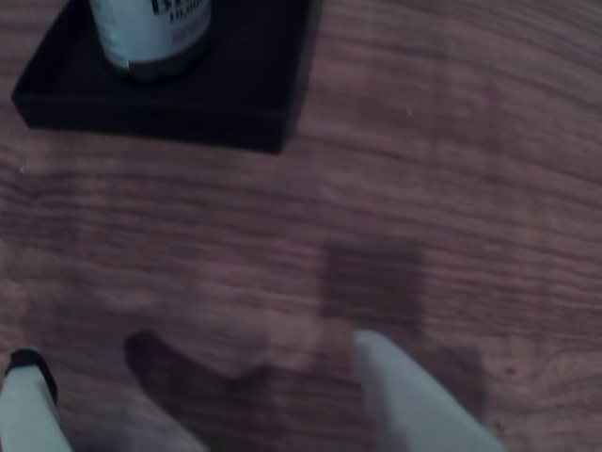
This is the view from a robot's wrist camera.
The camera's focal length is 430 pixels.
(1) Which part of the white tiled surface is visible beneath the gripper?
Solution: The surface is not white tile; it is brownish with a wood-grain pattern.
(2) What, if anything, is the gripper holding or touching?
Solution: The gripper does not appear to be holding or touching any object.
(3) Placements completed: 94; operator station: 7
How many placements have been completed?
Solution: A total of 94 placements have been completed.
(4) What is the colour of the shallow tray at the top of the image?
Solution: Black
(5) Estimate the distance from the camera to the point at (x=245, y=72). [cm]
Solution: 24.7
(6) I'd like the distance from the camera to the box at (x=245, y=85). [cm]
Solution: 24.3
